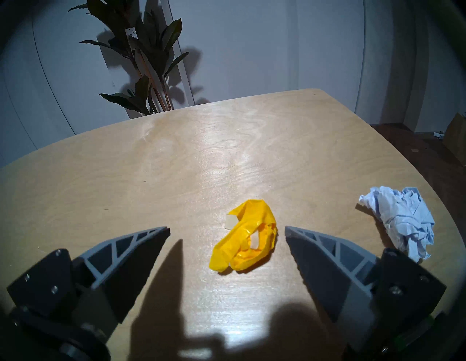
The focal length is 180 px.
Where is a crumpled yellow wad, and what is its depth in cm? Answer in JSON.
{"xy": [246, 236], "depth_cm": 9.9}
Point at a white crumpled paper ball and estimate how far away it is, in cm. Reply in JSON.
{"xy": [400, 221], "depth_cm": 8.4}
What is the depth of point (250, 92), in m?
1.391
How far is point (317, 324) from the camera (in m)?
0.078
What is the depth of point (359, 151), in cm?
17.1
